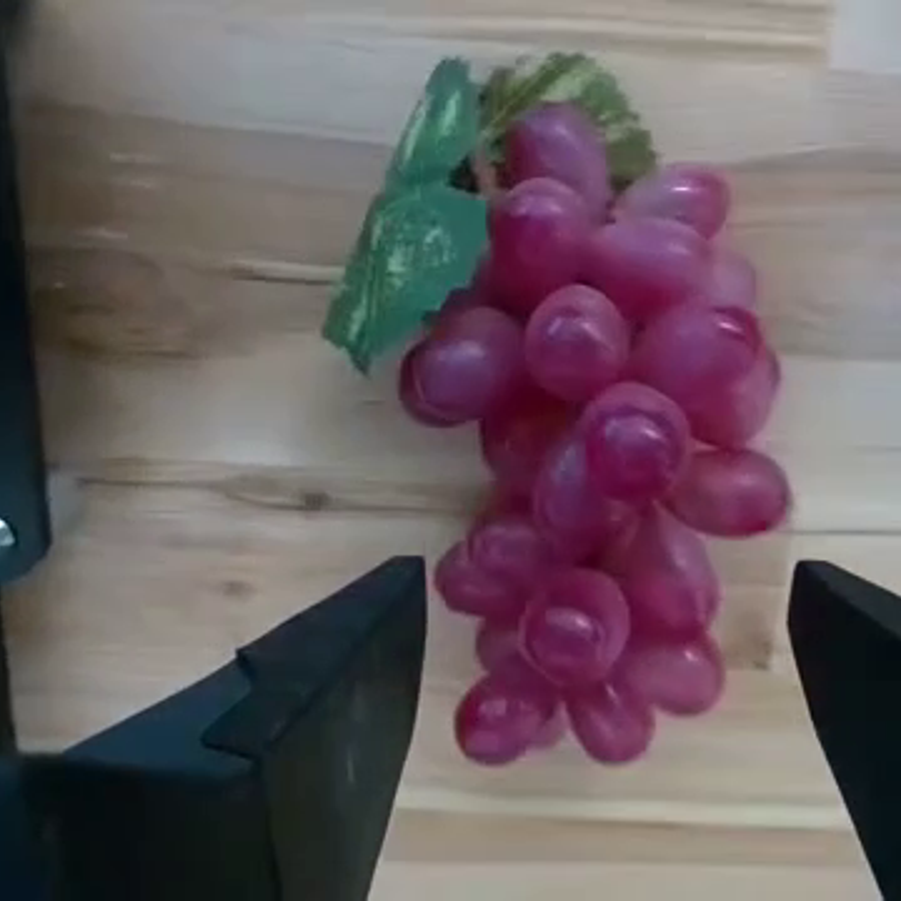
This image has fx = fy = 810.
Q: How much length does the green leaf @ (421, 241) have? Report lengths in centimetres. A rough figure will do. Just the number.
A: 3
